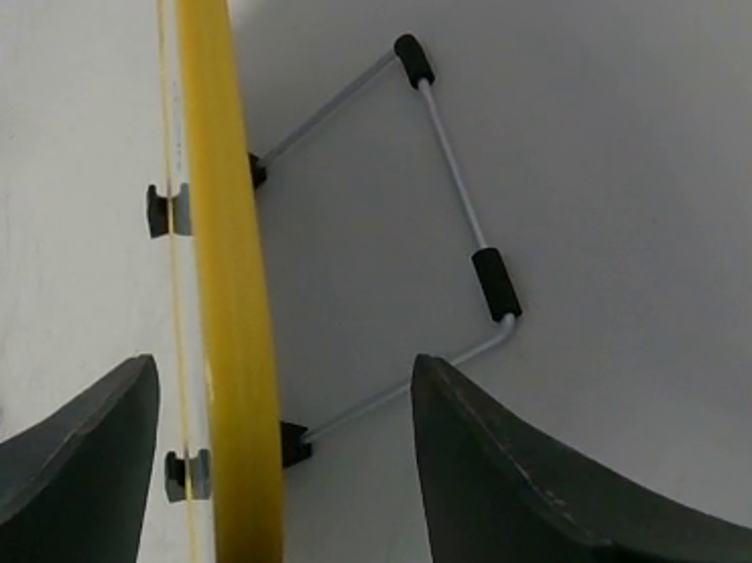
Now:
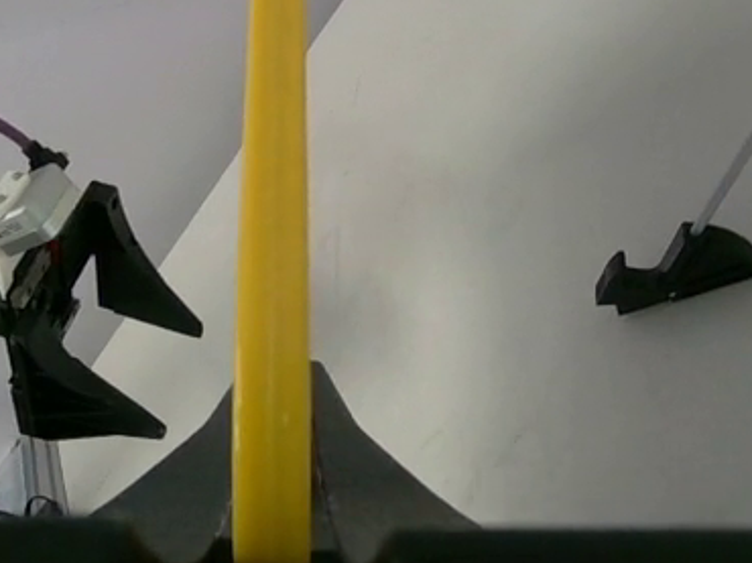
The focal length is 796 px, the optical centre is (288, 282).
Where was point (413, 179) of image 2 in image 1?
[59, 131]
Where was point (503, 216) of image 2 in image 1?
[119, 152]
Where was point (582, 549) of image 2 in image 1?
on the gripper
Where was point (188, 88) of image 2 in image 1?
out of view
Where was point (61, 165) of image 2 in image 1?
moved
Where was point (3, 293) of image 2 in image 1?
out of view
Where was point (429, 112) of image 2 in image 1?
[69, 63]
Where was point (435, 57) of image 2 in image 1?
[73, 7]
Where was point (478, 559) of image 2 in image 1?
on the gripper
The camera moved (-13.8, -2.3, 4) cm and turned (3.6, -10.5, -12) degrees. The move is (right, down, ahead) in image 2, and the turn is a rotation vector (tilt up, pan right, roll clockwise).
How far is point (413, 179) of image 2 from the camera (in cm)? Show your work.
Match in image 1: (59, 131)
Lens distortion: small
Corrected for the turn = (59, 131) rotated by (-3.6, 10.5, 12) degrees = (241, 158)
Disparity in x = 241 - 413 = -172 px
Pixels from centre = 241 - 288 = -47 px
Depth = (focal length × move right - pixels from centre × move ahead) / disparity = (796 × (-13.8) - (-47) × 4) / (-172) = (-10984.8 - (-188)) / (-172) = -10796.8 / (-172) = 62.8 cm
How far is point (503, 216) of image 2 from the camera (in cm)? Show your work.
Match in image 1: (119, 152)
Lens distortion: small
Corrected for the turn = (119, 152) rotated by (-3.6, 10.5, 12) degrees = (292, 188)
Disparity in x = 292 - 503 = -211 px
Pixels from centre = 292 - 288 = 4 px
Depth = (focal length × move right - pixels from centre × move ahead) / disparity = (796 × (-13.8) - 4 × 4) / (-211) = (-10984.8 - 16) / (-211) = -11000.8 / (-211) = 52.1 cm
